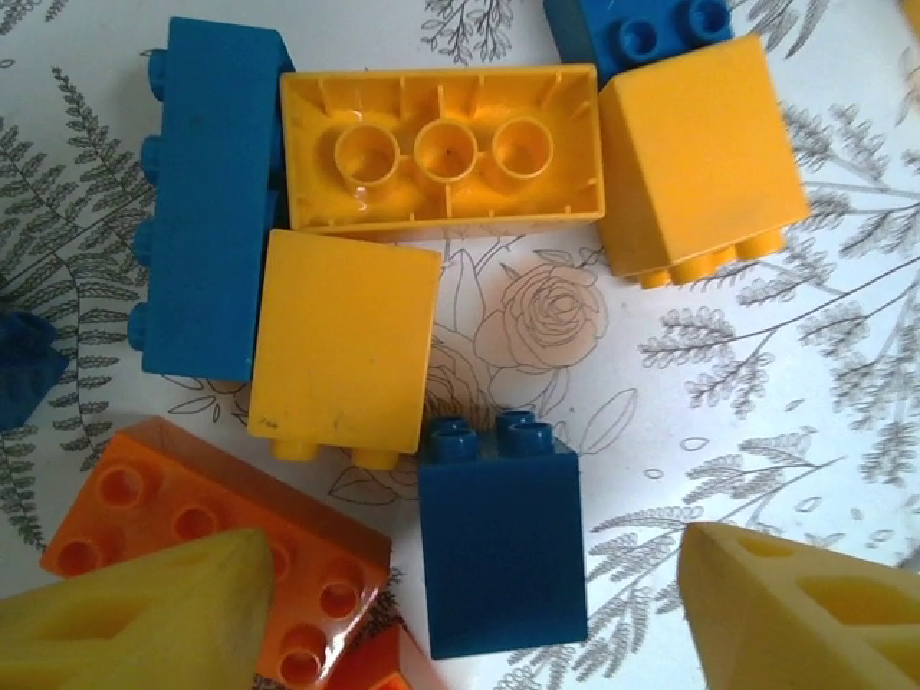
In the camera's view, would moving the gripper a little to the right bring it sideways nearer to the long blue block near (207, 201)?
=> no
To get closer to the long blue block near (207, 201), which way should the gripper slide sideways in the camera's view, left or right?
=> left
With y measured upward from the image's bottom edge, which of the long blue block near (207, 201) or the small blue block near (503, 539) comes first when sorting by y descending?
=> the long blue block
